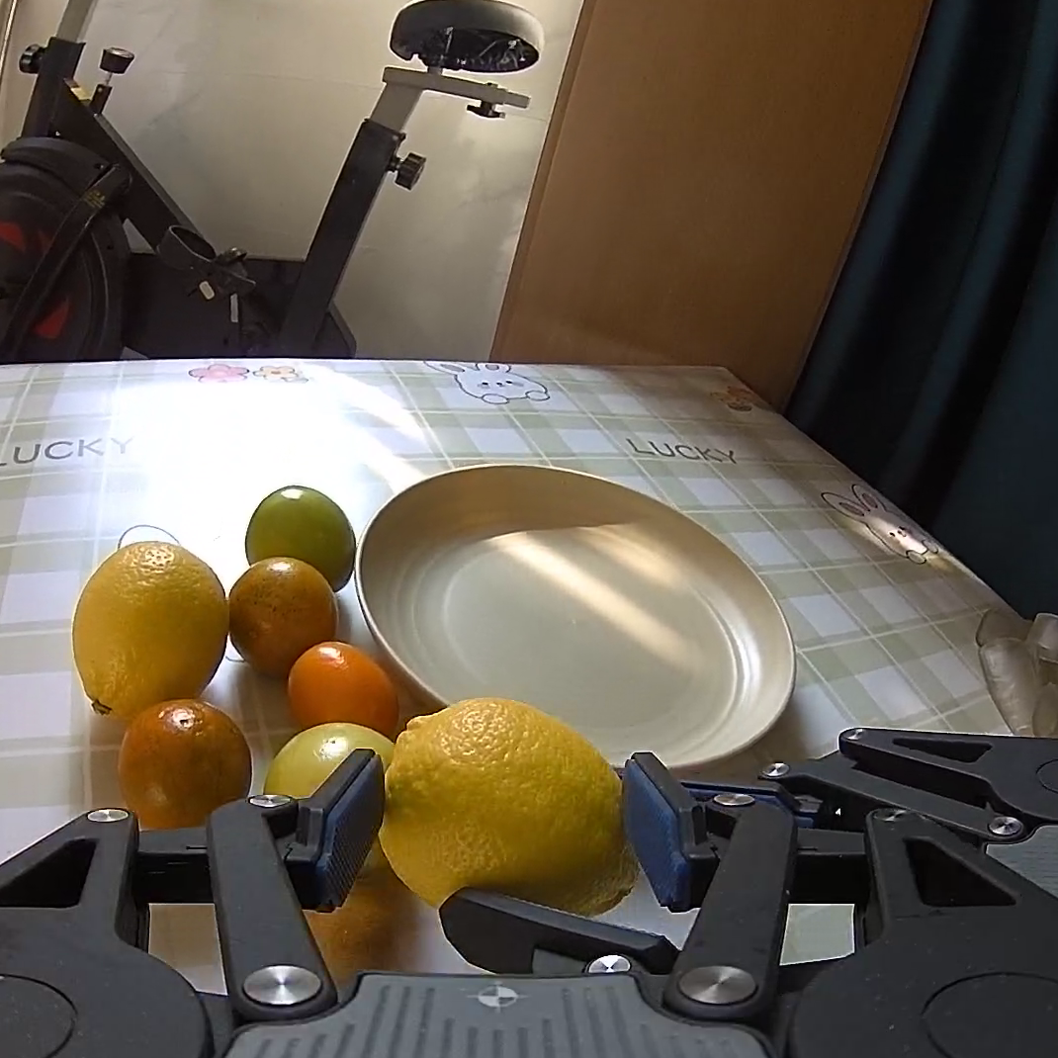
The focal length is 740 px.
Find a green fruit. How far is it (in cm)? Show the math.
Location: (298, 531)
Edges: (251, 517), (356, 550)
Size in the image = √((356 - 251)² + (550 - 517)²) = 110 px
Real size ≈ 4.4 cm
Distance = focal length · real size / size in the image = 740 · 4.4 / 110 = 29.6 cm
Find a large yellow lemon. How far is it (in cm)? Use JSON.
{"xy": [511, 801], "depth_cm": 14.0}
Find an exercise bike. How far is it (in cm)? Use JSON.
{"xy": [132, 177], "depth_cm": 89.3}
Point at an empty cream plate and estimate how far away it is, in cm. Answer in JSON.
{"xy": [740, 718], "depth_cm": 28.6}
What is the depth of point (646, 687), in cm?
30.3
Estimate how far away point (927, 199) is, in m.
0.53
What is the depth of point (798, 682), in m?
0.33
